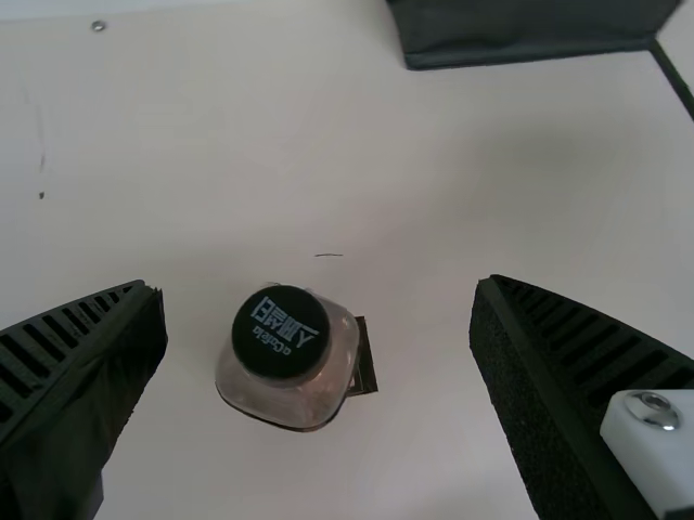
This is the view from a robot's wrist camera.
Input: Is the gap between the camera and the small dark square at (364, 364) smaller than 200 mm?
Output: No
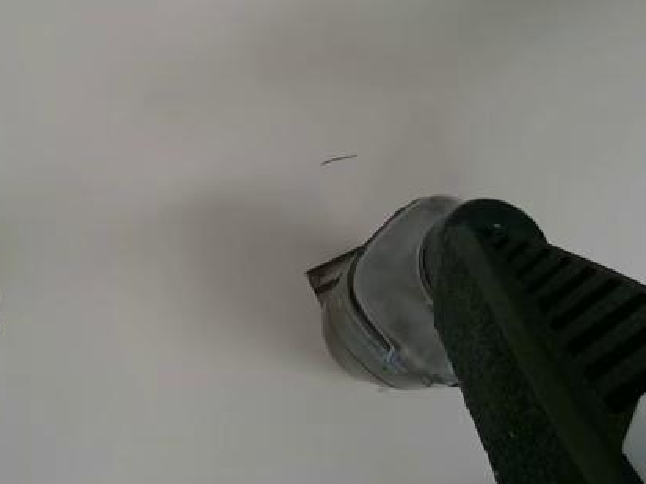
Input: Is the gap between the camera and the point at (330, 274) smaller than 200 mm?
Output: No
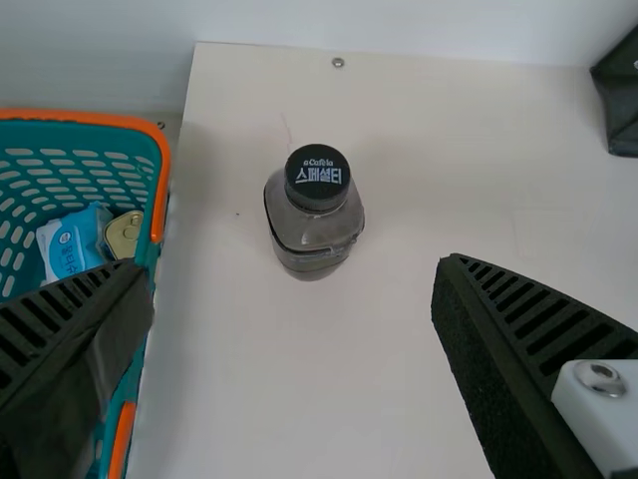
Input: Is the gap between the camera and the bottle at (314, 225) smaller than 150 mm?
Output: No
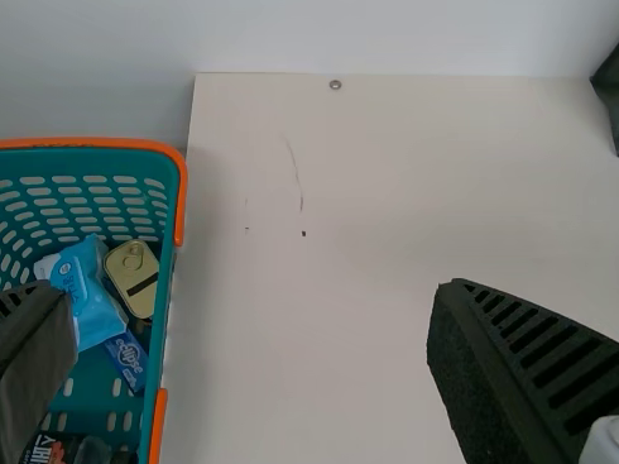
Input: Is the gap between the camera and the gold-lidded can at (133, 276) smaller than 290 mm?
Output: No
